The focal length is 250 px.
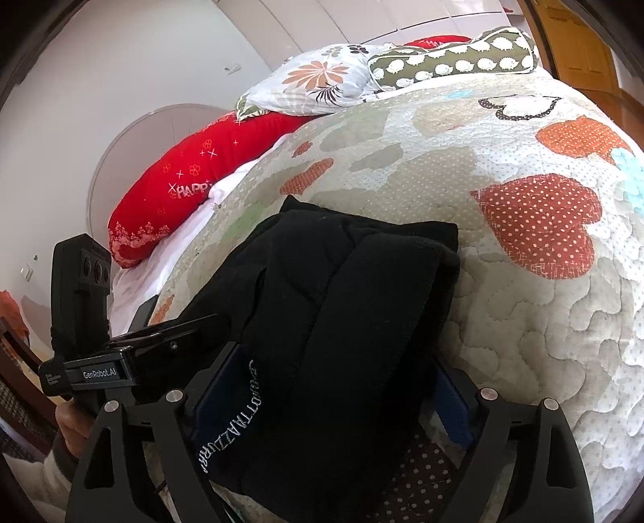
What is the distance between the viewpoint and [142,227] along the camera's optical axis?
691 millimetres

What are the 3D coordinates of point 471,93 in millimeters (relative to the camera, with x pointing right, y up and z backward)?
(219, 281, -252)

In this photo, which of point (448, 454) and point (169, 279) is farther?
point (169, 279)

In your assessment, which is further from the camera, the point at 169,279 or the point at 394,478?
the point at 169,279

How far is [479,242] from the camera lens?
0.12 metres

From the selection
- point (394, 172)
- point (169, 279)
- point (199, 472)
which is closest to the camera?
point (199, 472)

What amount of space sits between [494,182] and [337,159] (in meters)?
0.23

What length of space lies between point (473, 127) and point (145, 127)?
1.85 m

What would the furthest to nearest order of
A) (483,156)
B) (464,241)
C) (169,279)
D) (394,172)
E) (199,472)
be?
1. (169,279)
2. (394,172)
3. (483,156)
4. (464,241)
5. (199,472)

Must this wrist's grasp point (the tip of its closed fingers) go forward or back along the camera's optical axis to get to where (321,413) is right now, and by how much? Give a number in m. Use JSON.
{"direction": "back", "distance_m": 0.041}

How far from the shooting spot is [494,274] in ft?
0.35

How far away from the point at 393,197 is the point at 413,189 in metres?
0.02

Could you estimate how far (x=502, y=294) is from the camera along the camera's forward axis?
0.321 ft

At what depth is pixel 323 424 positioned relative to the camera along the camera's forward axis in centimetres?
8.6

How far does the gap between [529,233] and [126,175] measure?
1784 mm

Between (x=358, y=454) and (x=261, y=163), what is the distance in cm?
59.4

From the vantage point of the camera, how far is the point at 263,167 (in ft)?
1.60

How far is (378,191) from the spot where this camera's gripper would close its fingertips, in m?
0.14

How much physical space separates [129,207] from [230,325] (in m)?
0.88

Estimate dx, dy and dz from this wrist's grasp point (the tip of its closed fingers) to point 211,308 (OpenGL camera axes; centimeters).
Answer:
(-8.3, 1.5, -3.0)

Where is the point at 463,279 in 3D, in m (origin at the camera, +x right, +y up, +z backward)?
(0.071, -0.001, -0.116)

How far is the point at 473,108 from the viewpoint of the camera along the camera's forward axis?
0.21 m

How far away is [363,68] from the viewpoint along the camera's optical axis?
526mm

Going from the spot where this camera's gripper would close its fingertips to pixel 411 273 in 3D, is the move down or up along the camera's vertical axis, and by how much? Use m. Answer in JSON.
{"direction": "up", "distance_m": 0.038}

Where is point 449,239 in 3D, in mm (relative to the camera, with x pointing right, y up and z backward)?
(65, 20, -120)

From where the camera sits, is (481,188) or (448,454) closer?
(448,454)

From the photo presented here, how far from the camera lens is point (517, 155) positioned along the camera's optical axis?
13.3cm
